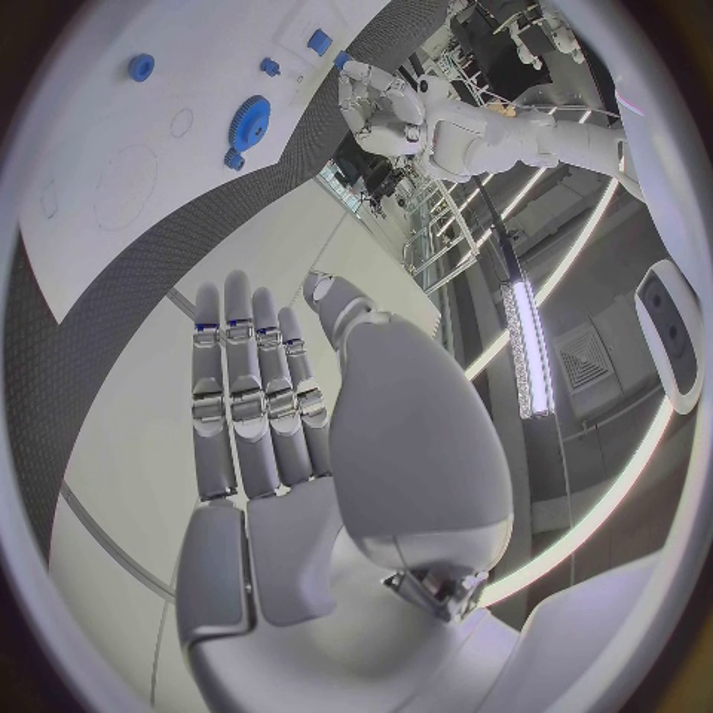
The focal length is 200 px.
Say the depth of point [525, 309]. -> approximately 52.2 cm
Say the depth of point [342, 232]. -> approximately 140.5 cm
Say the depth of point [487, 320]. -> approximately 244.3 cm
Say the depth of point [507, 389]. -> approximately 212.1 cm
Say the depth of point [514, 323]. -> approximately 54.7 cm
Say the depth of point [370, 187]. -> approximately 181.2 cm
